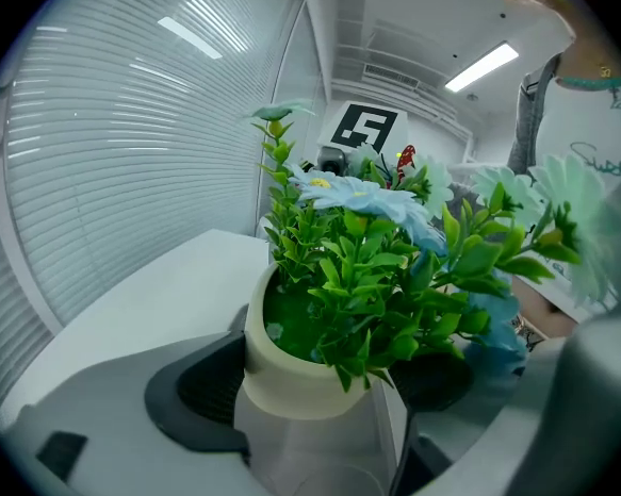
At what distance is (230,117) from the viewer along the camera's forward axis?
1.829 feet

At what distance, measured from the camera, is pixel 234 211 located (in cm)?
84.7

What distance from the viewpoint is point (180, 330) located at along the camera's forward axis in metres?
0.203

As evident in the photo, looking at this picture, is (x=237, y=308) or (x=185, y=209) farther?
(x=185, y=209)

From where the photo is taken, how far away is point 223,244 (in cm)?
48.6

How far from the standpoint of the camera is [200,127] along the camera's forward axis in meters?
0.440

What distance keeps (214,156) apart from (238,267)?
51.5cm

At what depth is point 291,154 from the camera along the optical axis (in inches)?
57.47

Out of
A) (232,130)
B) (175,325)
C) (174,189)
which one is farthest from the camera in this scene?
(232,130)

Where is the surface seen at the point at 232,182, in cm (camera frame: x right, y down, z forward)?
(-39.7, -33.4, 74.9)

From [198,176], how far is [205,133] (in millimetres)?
164

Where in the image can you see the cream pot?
(294,367)

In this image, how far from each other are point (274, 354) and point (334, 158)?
158mm

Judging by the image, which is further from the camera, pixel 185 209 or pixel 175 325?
pixel 185 209

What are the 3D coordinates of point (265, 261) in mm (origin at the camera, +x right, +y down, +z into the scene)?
(-127, 37, 446)

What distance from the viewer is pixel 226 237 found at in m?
0.531

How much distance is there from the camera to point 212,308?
262 millimetres

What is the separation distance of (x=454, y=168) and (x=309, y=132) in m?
3.208
